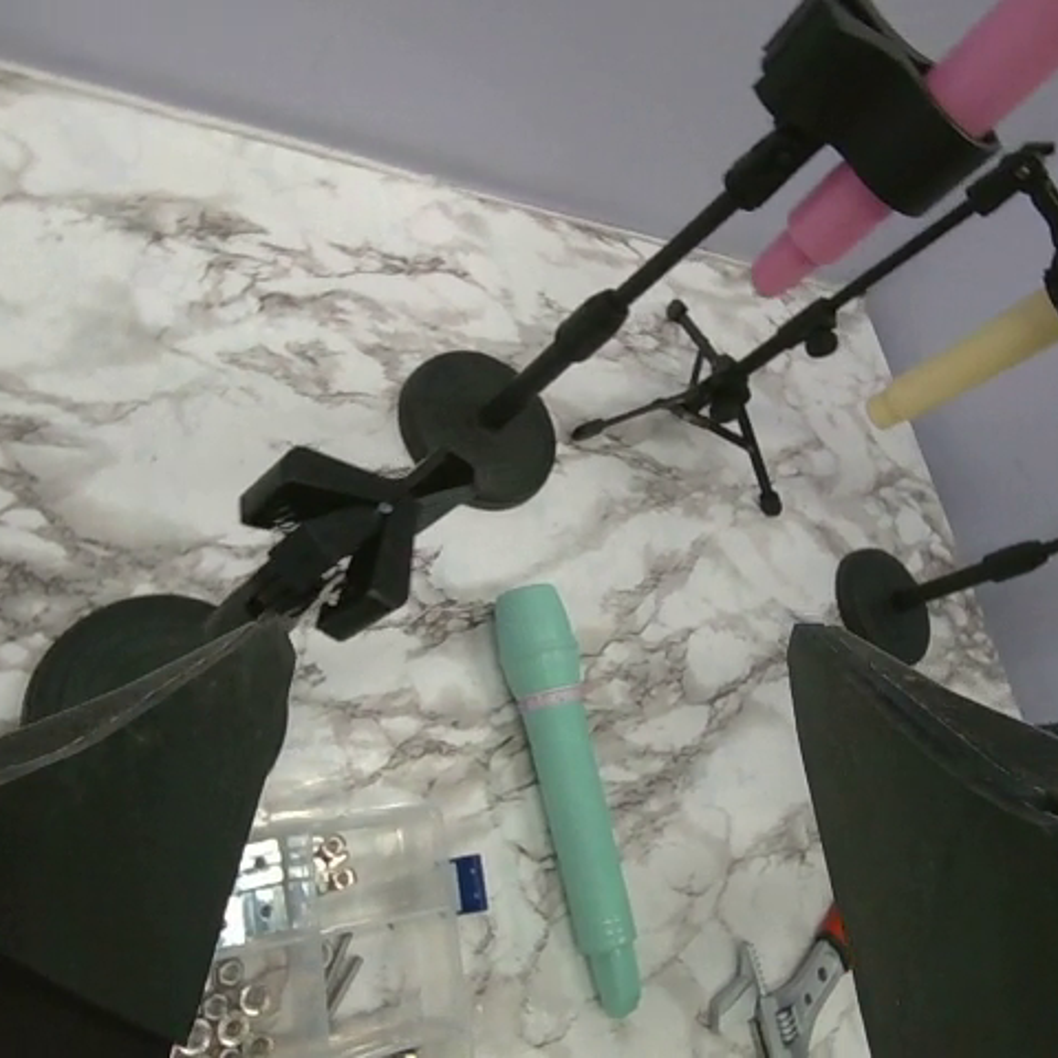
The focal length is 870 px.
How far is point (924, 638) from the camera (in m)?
0.752
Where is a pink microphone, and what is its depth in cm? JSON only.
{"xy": [1023, 42], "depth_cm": 30.6}
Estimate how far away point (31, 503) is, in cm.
39.6
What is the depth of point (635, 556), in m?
0.609
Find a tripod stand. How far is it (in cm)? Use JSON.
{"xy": [880, 600], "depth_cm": 73.6}
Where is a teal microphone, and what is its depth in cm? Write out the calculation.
Location: (538, 651)
Opposite edges: (522, 590), (635, 1007)
Apparent size = √((635 − 522)² + (1007 − 590)²) = 432 px
Physical size ≈ 23.1 cm
Distance from the camera = focal length × physical size / apparent size = 870 × 23.1 / 432 = 46.5 cm
